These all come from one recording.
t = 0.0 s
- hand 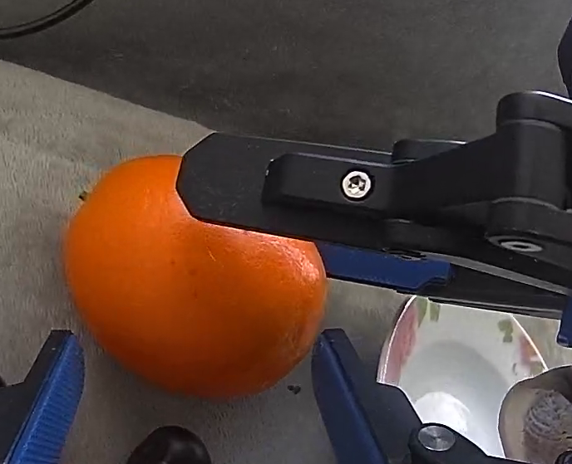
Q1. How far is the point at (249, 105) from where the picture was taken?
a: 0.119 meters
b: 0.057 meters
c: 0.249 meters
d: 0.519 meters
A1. c

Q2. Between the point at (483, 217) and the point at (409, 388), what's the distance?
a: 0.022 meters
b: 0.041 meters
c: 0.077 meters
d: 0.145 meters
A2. d

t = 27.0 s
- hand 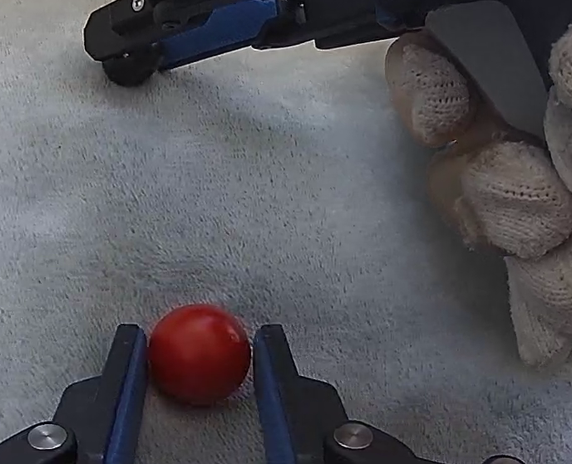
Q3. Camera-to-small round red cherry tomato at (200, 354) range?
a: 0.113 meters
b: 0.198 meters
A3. a

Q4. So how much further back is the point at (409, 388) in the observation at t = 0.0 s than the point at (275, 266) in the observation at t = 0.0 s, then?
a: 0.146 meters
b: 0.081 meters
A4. b

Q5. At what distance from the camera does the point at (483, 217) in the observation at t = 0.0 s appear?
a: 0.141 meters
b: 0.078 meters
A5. b

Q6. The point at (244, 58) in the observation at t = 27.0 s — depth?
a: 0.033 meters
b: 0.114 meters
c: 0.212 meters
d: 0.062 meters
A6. c

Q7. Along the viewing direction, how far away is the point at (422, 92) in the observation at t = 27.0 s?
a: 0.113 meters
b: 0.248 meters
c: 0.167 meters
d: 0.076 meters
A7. a

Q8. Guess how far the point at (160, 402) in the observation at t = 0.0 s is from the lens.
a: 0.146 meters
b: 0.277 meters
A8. a

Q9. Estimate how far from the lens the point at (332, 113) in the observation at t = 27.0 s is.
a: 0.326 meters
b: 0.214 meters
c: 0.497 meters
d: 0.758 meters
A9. b

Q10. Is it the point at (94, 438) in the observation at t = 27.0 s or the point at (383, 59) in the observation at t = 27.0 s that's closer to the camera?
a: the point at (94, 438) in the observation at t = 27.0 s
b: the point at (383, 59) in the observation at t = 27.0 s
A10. a

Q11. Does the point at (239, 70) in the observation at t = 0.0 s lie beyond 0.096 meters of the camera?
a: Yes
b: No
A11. a

